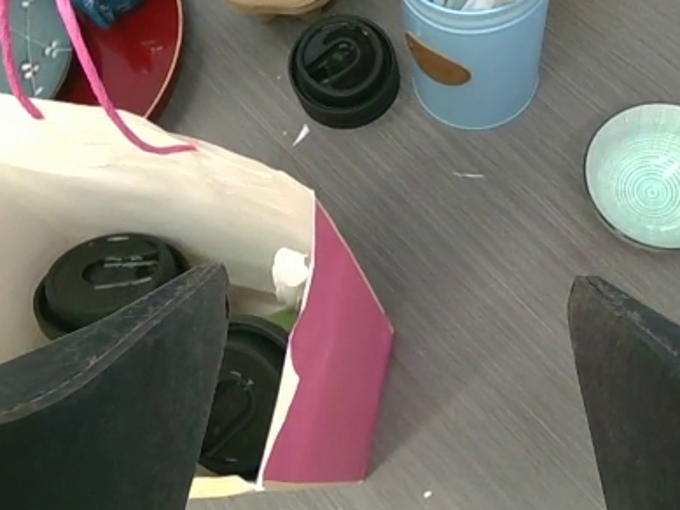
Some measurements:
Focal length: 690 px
Comparing the point at (166, 27) with the point at (619, 275), the object at greater depth is the point at (166, 27).
The range from the camera to the point at (679, 140) is 18.8 inches.
Weighing the point at (117, 336) against the point at (48, 488) for camera distance, the nearer is the point at (48, 488).
Looking at the point at (605, 14) and the point at (430, 35), the one further back is the point at (605, 14).
A string stretched from the point at (605, 14) to the point at (619, 275) would measure 9.2 inches.
